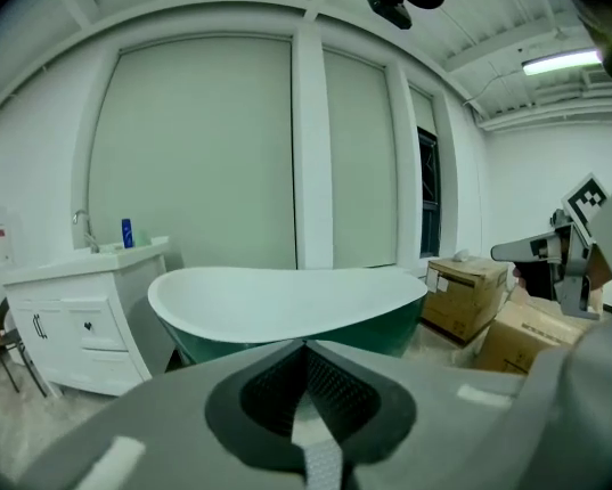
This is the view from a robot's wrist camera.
What distance is there between the point at (276, 122) and the point at (413, 202) in feet? Round it. Spell it out. Four feet.
Now determine: the point at (413, 202) or the point at (276, 122), which is farther from the camera? The point at (413, 202).
camera to the point at (450, 162) distance pls
Use feet. Round it. Spell it out. Five feet.
Depth of the point at (336, 275) from the viewer in feet? Round it. Spell it out. Four feet.
How far is the point at (427, 190) from me, looking through this camera in feet? Round it. Spell it out. Six feet.
The point at (215, 193) is how far from the camera in feet? Round it. Spell it out. Three feet.
How far is the point at (427, 190) from the point at (336, 275) in feet? Round it. Spell it out. Six feet.
